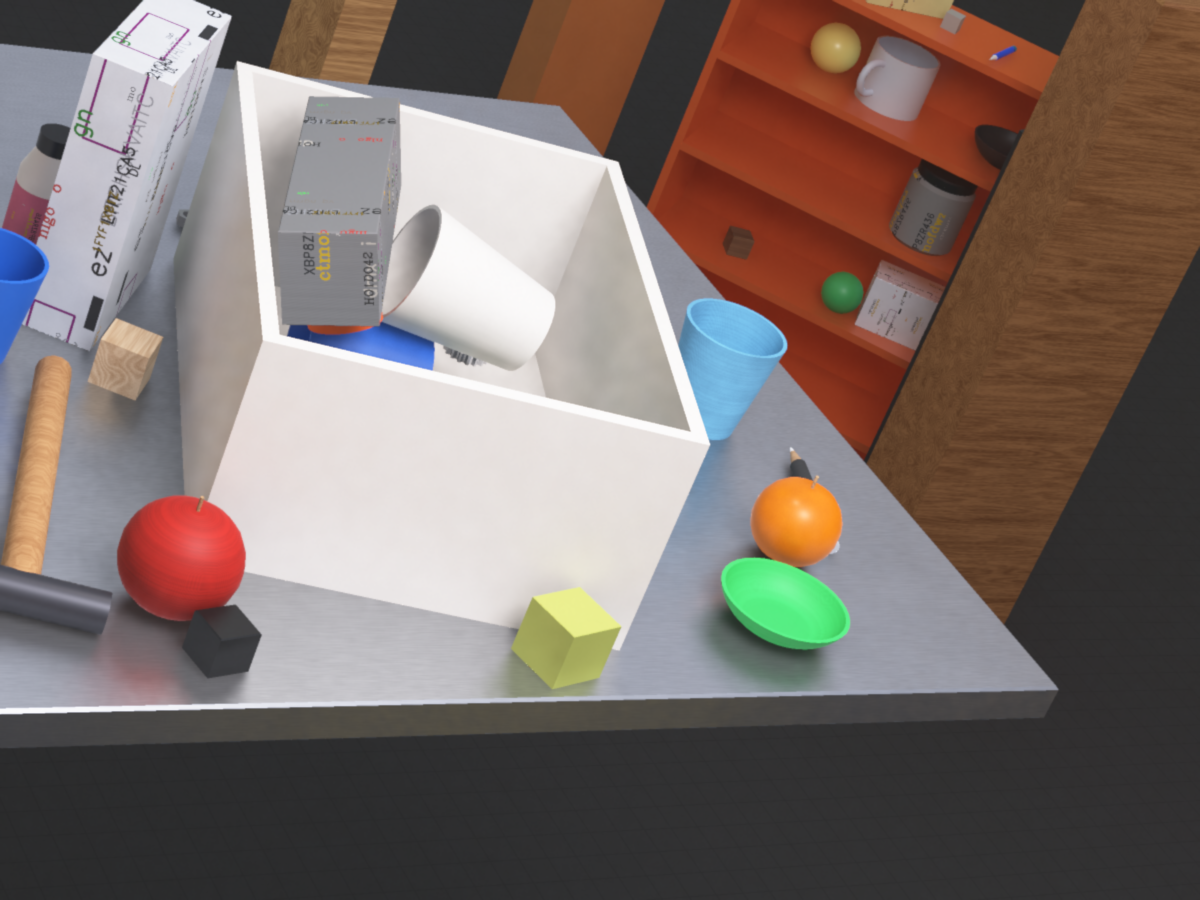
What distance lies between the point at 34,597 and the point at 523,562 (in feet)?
1.096

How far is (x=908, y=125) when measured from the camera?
3851 mm

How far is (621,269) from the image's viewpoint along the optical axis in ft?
6.964

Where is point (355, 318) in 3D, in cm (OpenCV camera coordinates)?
(-16.4, -8.8, 196.5)

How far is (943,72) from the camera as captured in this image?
3.915 meters

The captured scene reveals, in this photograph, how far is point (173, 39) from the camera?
6.623 ft

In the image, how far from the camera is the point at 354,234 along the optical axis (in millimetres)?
1932

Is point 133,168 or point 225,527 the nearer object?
point 225,527

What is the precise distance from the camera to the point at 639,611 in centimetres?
202.7

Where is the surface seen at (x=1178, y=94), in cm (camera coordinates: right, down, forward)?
(68.4, -42.0, 346.3)

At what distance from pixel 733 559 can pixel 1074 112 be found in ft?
4.944

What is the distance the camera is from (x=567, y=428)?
73.74 inches

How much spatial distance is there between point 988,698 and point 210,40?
2.377 ft

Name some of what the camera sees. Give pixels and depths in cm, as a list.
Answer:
- hammer (35, 516): 182.0 cm
- cup (463, 293): 203.8 cm

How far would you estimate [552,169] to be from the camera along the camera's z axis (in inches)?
87.03

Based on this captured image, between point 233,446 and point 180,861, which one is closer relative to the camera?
point 233,446

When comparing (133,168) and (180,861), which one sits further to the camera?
(180,861)

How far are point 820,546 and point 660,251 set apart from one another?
0.490 metres
